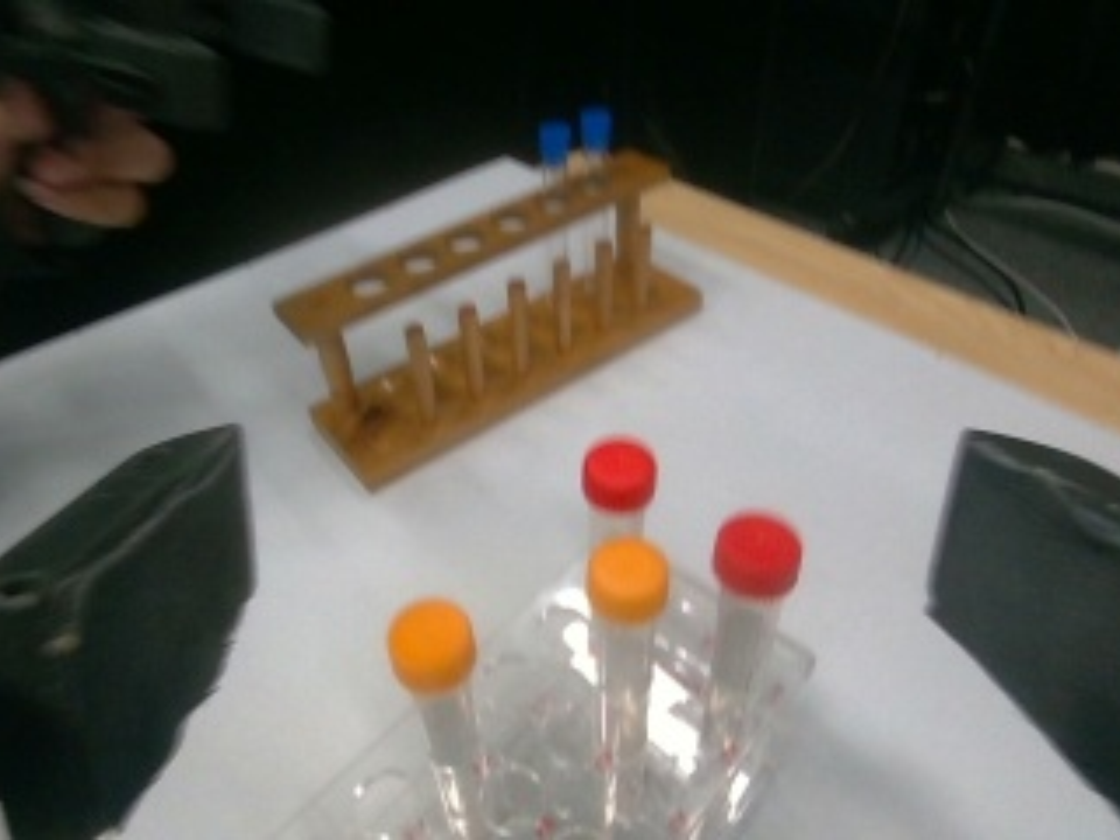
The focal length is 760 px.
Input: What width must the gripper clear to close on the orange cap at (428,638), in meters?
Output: 0.020 meters
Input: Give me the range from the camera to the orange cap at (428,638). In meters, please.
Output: 0.181 meters
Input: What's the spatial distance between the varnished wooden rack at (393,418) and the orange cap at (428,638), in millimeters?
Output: 235 millimeters
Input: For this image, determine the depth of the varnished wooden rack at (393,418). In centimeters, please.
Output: 40.6 centimeters
